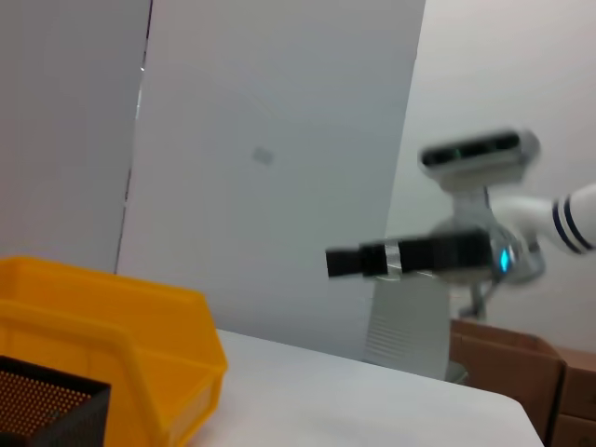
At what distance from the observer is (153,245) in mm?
876

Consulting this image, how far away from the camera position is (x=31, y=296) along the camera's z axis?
0.523m

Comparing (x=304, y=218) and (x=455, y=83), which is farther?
(x=455, y=83)

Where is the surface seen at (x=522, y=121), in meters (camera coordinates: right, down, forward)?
(0.951, -0.432, 2.356)

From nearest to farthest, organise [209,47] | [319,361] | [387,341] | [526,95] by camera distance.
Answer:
[319,361] < [209,47] < [387,341] < [526,95]

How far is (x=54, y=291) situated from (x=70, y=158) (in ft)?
0.805

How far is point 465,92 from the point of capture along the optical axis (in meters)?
2.341

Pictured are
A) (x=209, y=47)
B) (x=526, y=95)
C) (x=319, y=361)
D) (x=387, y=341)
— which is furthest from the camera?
(x=526, y=95)

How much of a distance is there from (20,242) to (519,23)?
2217 mm

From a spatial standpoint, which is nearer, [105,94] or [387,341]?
[105,94]

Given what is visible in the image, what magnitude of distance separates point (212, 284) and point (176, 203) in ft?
0.449

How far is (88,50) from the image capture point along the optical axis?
0.710 metres

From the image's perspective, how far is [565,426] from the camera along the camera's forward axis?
224.2 centimetres

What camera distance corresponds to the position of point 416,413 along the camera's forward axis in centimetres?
62.6

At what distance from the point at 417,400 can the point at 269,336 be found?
0.940ft

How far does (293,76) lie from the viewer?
83.7 centimetres

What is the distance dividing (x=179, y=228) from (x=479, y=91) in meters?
1.828

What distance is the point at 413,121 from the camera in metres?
2.370

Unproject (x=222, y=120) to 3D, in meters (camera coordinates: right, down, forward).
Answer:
(-0.104, -0.158, 0.849)

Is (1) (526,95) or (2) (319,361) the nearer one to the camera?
(2) (319,361)

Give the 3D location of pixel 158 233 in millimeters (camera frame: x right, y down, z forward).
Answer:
(-205, 11, 874)

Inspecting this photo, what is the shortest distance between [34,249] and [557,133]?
2.228m

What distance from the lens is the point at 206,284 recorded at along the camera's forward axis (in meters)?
0.879
